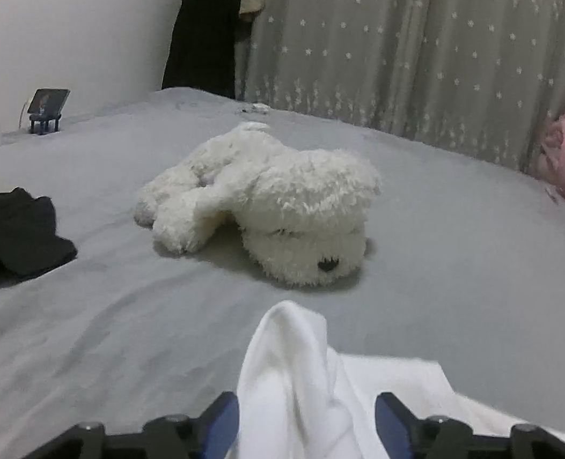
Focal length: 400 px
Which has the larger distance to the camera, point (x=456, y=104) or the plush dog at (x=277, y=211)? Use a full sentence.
In this photo, of point (x=456, y=104) and the plush dog at (x=277, y=211), the more distant one is point (x=456, y=104).
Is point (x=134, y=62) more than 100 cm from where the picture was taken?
yes
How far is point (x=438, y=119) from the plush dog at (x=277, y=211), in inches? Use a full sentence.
The vector from point (x=438, y=119) to the plush dog at (x=277, y=211) has a length of 76.9 in.
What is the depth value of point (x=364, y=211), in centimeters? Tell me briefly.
The camera sees point (x=364, y=211) at a depth of 35.3 cm.
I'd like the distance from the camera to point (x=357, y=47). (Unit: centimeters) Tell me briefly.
The depth of point (x=357, y=47) is 203.2 cm.
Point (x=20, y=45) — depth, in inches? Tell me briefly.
Point (x=20, y=45) is at a depth of 50.5 in.
